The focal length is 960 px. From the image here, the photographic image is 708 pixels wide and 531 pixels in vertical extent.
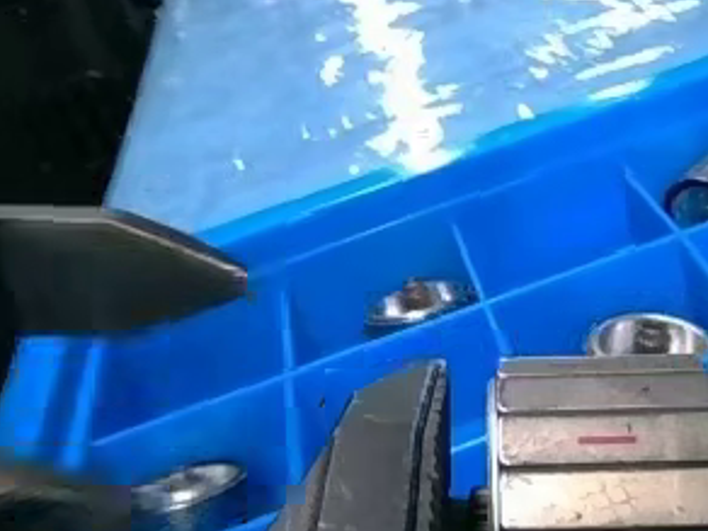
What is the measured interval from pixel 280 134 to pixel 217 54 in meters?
0.205

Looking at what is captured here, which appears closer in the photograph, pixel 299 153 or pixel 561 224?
pixel 561 224

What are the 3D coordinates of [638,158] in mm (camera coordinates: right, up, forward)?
(87, 32, 284)

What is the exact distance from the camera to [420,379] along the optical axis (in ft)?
0.298

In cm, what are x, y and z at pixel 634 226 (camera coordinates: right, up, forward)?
(8.5, 1.2, 28.5)

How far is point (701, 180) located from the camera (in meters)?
0.266

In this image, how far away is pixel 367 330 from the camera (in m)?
0.276

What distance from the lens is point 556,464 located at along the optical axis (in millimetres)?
88

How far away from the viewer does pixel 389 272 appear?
0.290 m

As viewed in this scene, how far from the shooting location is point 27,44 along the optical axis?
85.6 cm

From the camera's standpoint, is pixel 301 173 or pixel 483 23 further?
pixel 483 23

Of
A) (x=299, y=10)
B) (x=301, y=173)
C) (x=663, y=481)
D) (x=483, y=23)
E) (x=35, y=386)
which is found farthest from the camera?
(x=299, y=10)

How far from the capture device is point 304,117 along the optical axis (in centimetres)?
51.8

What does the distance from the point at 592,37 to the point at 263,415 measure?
31.3 cm

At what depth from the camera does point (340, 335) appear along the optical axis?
0.965 feet

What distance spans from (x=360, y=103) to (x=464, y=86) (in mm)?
60

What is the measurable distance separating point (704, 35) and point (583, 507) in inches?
15.77

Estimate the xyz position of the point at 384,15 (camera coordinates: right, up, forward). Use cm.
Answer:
(2.1, 16.1, 62.6)

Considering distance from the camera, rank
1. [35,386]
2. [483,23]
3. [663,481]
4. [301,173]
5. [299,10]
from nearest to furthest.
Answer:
[663,481] < [35,386] < [301,173] < [483,23] < [299,10]

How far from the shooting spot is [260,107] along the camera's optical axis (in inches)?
21.93

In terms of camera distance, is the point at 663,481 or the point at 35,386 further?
the point at 35,386

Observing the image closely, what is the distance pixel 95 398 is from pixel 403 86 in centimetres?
28.7

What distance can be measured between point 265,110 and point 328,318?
281mm
